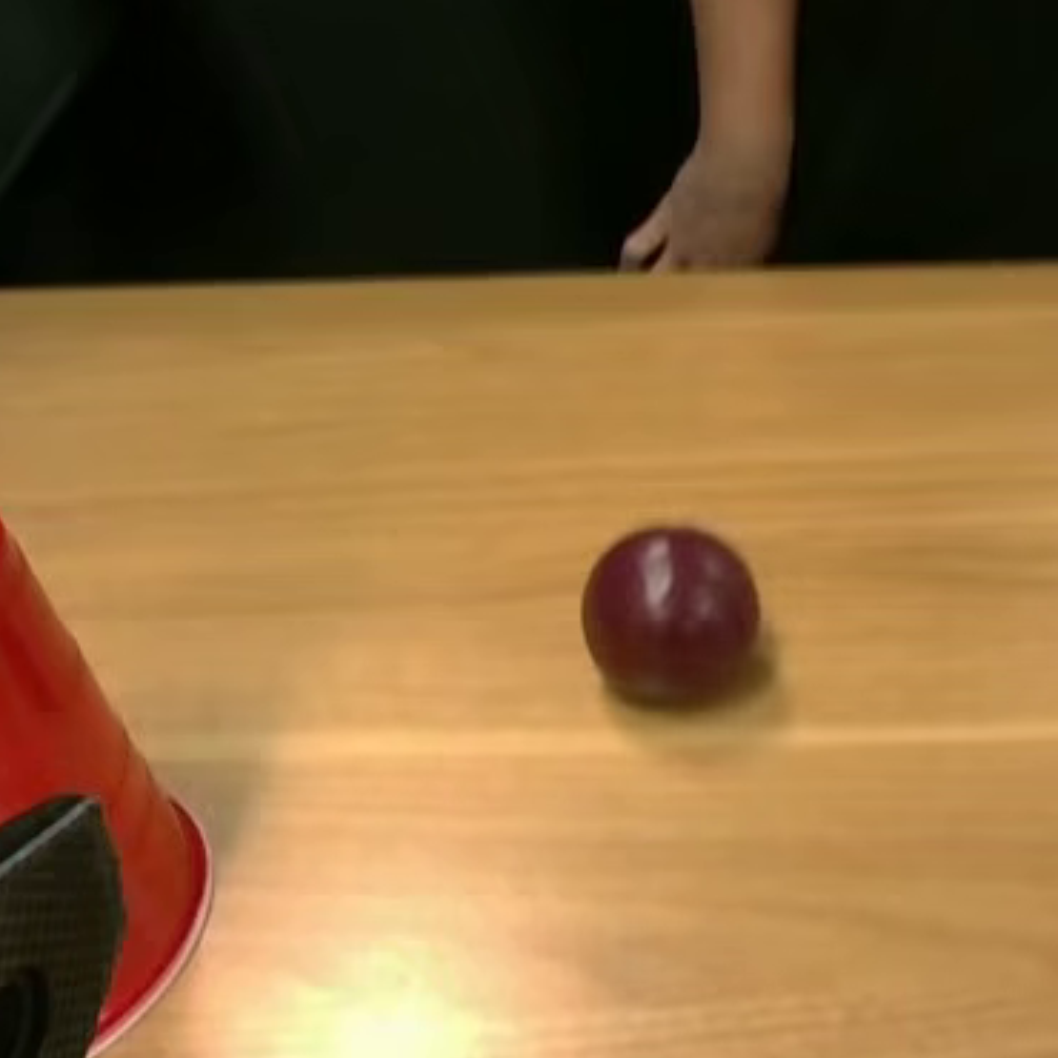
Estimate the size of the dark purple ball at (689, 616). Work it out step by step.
Physical size: about 5.0 cm
Endpoints: (584, 616), (759, 616)
Size in the image = 759 - 584 = 175 px
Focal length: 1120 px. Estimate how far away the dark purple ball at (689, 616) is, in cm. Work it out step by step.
Distance = focal length * physical size / size in the image = 1120 * 5.0 / 175 = 32.0 cm
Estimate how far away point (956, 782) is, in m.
0.30
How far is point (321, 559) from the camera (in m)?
0.40
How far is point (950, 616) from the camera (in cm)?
36.5
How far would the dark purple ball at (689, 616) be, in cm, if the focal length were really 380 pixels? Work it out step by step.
Distance = focal length * physical size / size in the image = 380 * 5.0 / 175 = 10.9 cm
